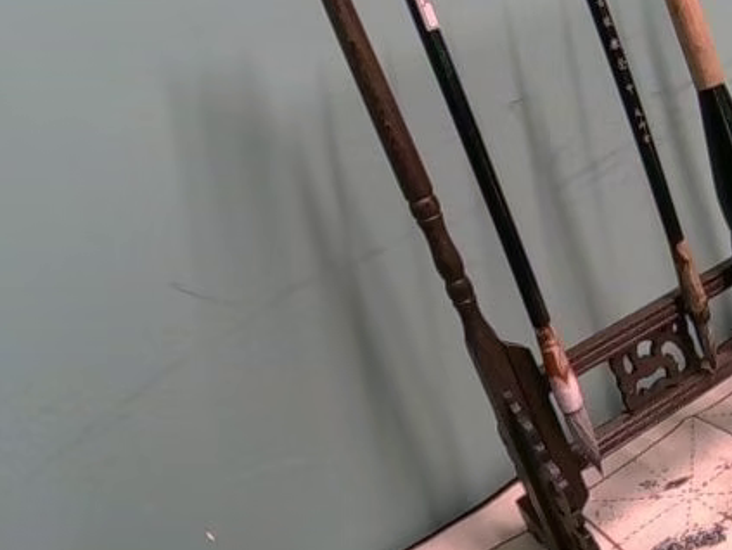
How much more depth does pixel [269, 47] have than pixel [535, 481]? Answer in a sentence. Along the viewing axis, pixel [269, 47] lies beyond pixel [535, 481] by 6.4 centimeters.
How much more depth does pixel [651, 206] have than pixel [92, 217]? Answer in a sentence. Along the viewing axis, pixel [651, 206] lies beyond pixel [92, 217] by 6.3 centimeters.
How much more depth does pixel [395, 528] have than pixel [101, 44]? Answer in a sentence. Along the viewing axis, pixel [395, 528] lies beyond pixel [101, 44] by 6.3 centimeters.
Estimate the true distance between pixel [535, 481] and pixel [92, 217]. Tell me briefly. The distance separating pixel [535, 481] and pixel [92, 217] is roughly 24.0 centimeters.
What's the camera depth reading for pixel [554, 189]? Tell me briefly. From the lens, pixel [554, 189] is about 39.4 centimeters away.
